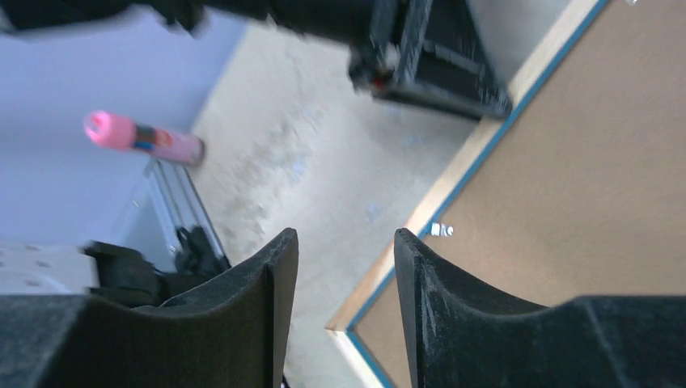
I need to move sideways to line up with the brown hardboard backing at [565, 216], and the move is 0.13 m right.
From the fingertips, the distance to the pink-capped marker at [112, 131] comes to 0.39 m.
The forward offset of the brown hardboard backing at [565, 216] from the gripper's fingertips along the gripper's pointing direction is 0.04 m.
